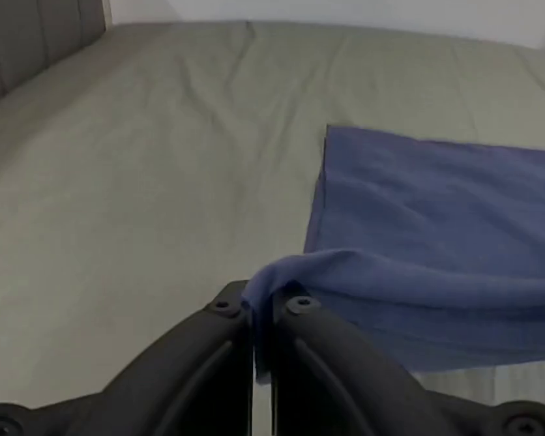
Out of point (137, 91) and point (102, 68), which is closer in? Answer in a sentence. Weighing point (137, 91) against point (102, 68) for camera distance, the nearer is point (137, 91).
Which is at less depth: point (431, 73) or point (220, 2)? Answer in a sentence. Of the two, point (431, 73) and point (220, 2), the one nearest the camera is point (431, 73).
Which one is closer up, point (222, 65) or point (72, 251)? Answer in a sentence. Of point (222, 65) and point (72, 251), the one in front from the camera's view is point (72, 251).
What depth would a depth sensor at the camera report for point (213, 350)? Measure in millimetres. Answer in a sentence. Point (213, 350) lies at roughly 82 mm from the camera.
Tell me the distance between point (220, 2) and point (431, 73). Measure in millimetres. Answer in a sentence. From point (220, 2) to point (431, 73) it is 636 mm.
